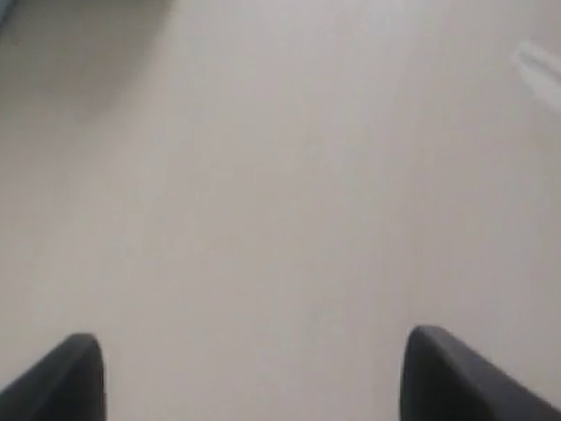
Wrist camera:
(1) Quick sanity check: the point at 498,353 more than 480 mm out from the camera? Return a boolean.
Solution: false
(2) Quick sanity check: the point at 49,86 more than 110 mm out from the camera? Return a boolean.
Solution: true
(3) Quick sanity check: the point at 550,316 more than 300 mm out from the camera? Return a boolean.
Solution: false
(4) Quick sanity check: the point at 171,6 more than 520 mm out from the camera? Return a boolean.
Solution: false
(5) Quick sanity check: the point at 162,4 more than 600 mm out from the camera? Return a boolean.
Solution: false
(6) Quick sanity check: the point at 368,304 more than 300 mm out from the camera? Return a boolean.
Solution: false
